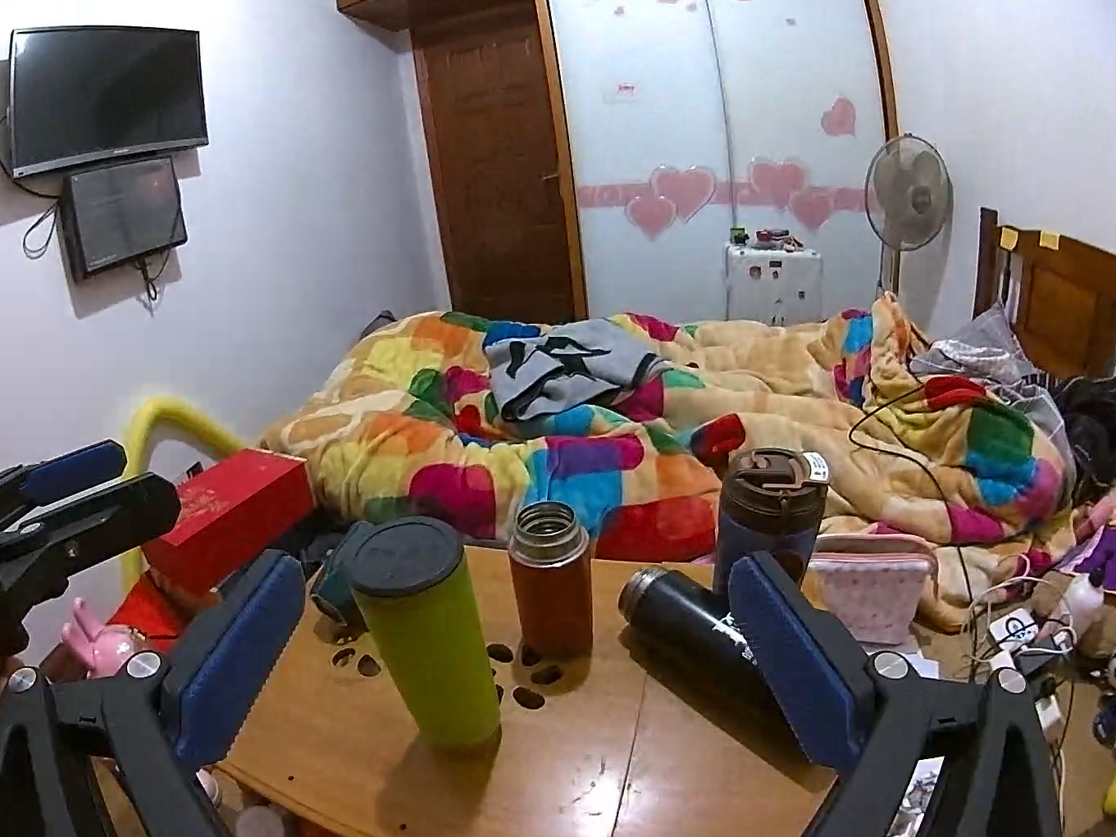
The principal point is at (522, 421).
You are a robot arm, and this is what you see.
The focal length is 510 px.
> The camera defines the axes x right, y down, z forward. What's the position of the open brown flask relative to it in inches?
[1.1, 4.9, 13.8]
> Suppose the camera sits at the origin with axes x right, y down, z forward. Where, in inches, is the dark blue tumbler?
[6.9, 2.8, 12.1]
